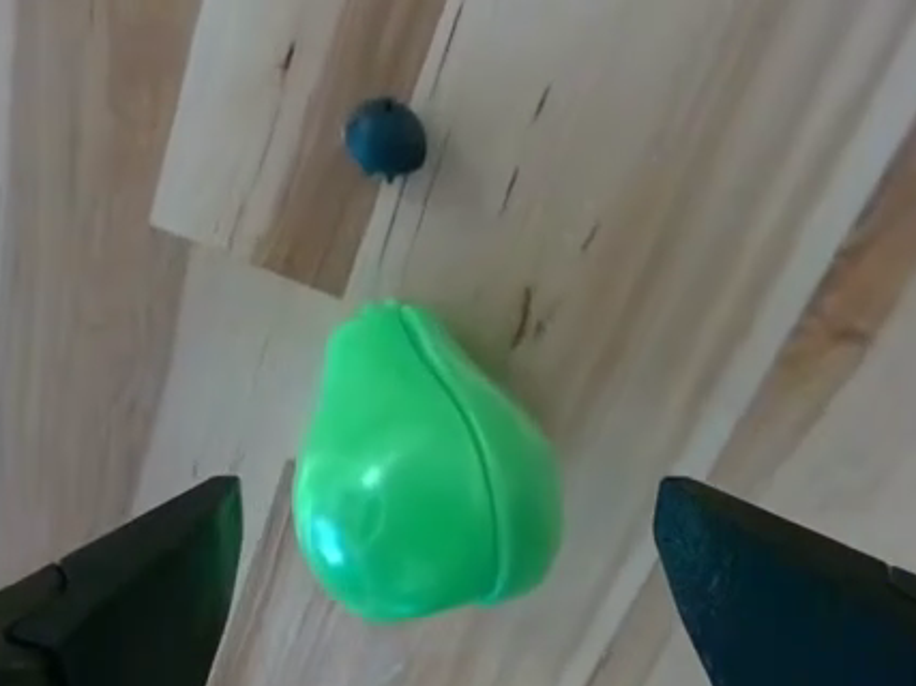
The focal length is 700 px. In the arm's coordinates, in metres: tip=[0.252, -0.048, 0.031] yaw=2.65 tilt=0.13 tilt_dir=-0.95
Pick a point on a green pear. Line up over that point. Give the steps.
Green pear: pixel (423, 472)
Where the gripper would land: (467, 499)
Gap right in the image ~ -0.008 m
Gap up in the image ~ 0.004 m
Image right, in the arm's axes = (cos(yaw), sin(yaw)) = (cos(2.65), sin(2.65)) = (-0.882, 0.472)
Image up, in the arm's axes = (-sin(yaw), cos(yaw)) = (-0.472, -0.882)
Move = gap right * image right + gap up * image up = -0.008 * (-0.882, 0.472) + 0.004 * (-0.472, -0.882) = (0.005, -0.007) m
Target = tip + move = (0.252, -0.048) + (0.005, -0.007) = (0.257, -0.055) m
Length of the move = sqrt(0.005**2 + (-0.007)**2) = 0.009 m
Lined up before moving (within 0.02 m)? 0.009 < 0.02, so yes
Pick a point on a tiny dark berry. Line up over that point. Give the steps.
Tiny dark berry: pixel (385, 140)
Where the gripper would land: (467, 499)
Gap right in the image ~ -0.017 m
Gap up in the image ~ 0.058 m
Image right, in the arm's axes = (cos(yaw), sin(yaw)) = (cos(2.65), sin(2.65)) = (-0.882, 0.472)
Image up, in the arm's axes = (-sin(yaw), cos(yaw)) = (-0.472, -0.882)
Move = gap right * image right + gap up * image up = -0.017 * (-0.882, 0.472) + 0.058 * (-0.472, -0.882) = (-0.012, -0.059) m
Target = tip + move = (0.252, -0.048) + (-0.012, -0.059) = (0.240, -0.107) m
Length of the move = sqrt((-0.012)**2 + (-0.059)**2) = 0.060 m
Lined up before moving (within 0.02 m)? 0.060 >= 0.02, so no
